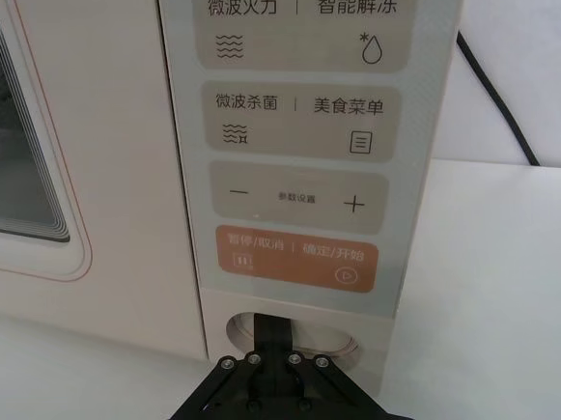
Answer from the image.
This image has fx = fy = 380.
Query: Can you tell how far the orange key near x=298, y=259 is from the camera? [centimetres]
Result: Looks like 13.8 cm.
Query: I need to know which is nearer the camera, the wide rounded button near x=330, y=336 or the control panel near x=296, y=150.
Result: The control panel is in front.
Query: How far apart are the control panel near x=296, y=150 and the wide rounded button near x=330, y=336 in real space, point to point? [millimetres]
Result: ~91 mm
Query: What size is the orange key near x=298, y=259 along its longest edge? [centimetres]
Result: close to 5.8 cm
